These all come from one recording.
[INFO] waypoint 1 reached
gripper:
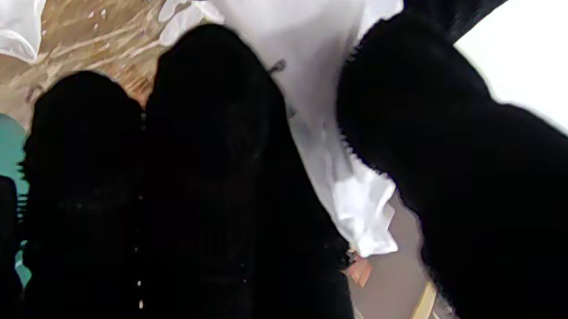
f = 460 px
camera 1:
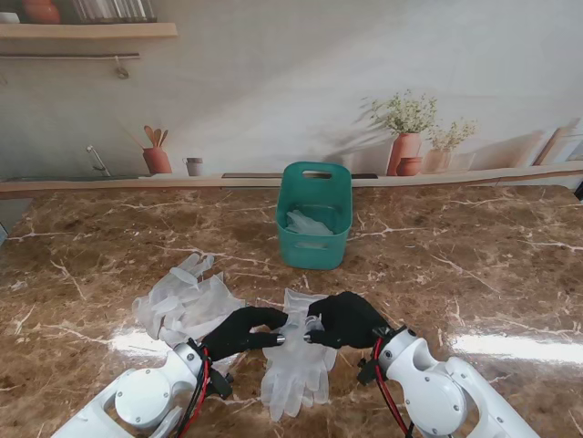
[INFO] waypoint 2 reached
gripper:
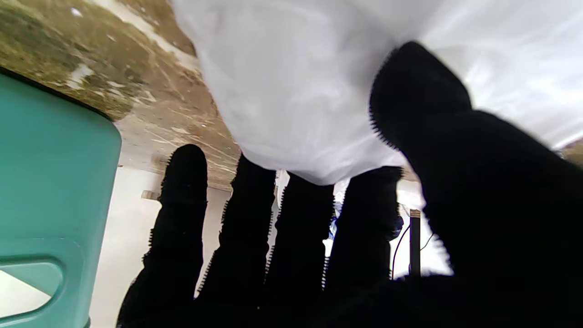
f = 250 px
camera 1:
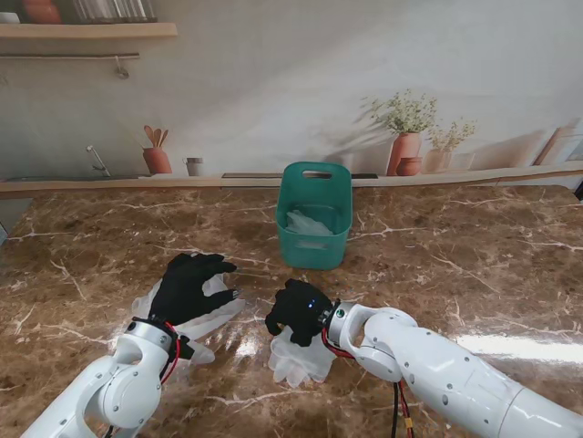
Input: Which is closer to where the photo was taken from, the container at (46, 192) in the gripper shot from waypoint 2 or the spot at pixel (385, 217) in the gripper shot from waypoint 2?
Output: the spot at pixel (385, 217) in the gripper shot from waypoint 2
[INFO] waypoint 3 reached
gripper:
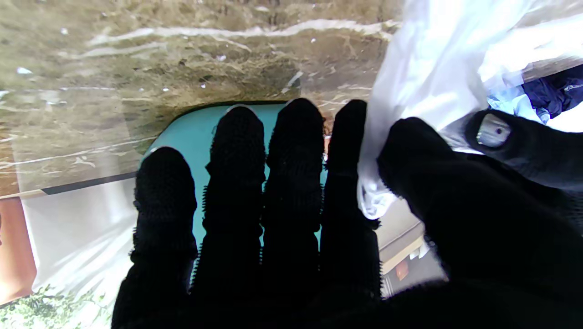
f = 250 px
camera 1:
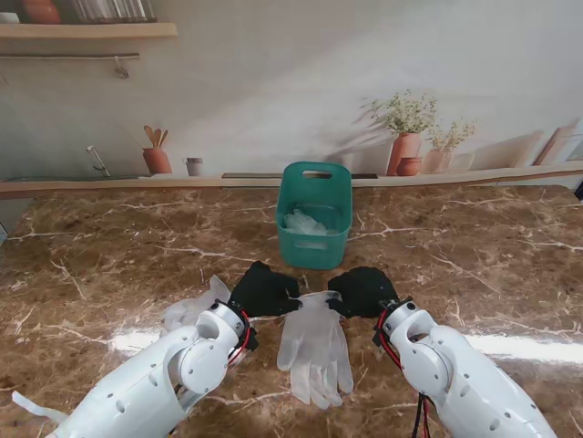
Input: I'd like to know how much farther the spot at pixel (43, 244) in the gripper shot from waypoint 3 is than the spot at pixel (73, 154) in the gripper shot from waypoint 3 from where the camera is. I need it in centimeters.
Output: 16.2 cm
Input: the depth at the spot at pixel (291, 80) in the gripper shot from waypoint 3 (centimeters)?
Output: 20.0 cm
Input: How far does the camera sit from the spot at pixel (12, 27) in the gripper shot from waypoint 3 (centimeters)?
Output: 8.3 cm
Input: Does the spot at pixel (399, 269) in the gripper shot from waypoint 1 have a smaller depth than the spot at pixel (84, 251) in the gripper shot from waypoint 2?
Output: no
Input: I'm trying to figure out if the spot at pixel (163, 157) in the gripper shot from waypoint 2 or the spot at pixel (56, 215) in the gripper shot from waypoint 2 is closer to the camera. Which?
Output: the spot at pixel (56, 215) in the gripper shot from waypoint 2
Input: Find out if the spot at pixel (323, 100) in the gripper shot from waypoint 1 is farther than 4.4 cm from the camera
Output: yes
